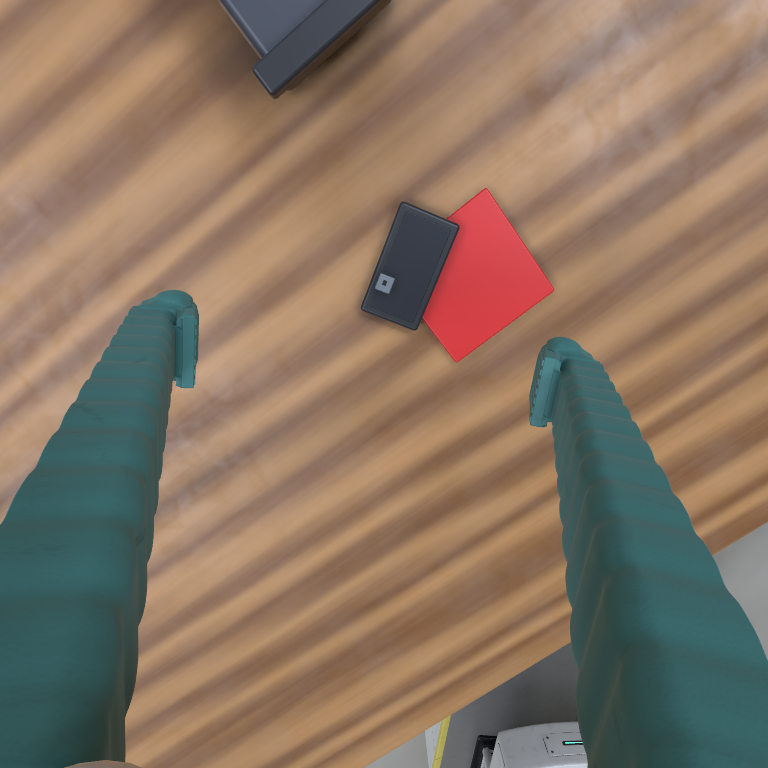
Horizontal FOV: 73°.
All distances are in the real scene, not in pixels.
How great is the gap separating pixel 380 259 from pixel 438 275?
4.8cm

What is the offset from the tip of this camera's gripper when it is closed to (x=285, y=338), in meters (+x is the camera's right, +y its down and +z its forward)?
(-0.073, -0.020, 0.129)

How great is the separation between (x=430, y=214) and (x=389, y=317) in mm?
85

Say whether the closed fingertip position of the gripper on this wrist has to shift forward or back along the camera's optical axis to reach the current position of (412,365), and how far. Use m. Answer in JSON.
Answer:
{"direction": "forward", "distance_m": 0.139}

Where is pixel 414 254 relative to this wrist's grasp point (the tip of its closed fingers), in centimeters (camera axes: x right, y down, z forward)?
(3.2, -8.3, 10.1)

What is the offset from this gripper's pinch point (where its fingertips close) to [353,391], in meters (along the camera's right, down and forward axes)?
(-0.018, 0.024, 0.144)

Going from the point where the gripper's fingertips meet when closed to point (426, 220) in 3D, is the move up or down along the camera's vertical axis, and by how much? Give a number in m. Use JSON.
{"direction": "up", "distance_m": 0.107}

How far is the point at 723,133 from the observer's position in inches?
15.56

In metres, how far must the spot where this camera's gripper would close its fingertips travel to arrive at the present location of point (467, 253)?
0.158

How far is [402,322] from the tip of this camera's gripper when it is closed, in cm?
12.4

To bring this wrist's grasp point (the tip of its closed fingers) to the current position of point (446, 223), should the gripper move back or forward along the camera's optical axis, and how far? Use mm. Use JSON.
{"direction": "forward", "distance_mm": 97}

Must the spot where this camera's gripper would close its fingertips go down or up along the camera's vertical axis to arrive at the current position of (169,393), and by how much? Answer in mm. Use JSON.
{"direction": "down", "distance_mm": 21}

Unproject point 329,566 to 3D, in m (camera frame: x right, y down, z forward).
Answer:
(-0.052, 0.175, 0.497)

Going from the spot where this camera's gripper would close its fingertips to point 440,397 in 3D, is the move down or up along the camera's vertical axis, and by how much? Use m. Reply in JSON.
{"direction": "down", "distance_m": 0.029}

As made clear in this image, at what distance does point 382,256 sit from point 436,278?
4.6cm

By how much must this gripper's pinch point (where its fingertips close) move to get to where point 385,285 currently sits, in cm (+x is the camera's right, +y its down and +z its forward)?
(1.0, -5.9, 10.3)

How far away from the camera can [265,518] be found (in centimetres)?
48.0

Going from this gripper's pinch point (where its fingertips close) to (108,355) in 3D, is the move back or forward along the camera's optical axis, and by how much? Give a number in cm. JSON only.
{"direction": "back", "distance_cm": 12.2}

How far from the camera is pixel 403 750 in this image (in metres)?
1.606

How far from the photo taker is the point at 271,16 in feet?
1.028
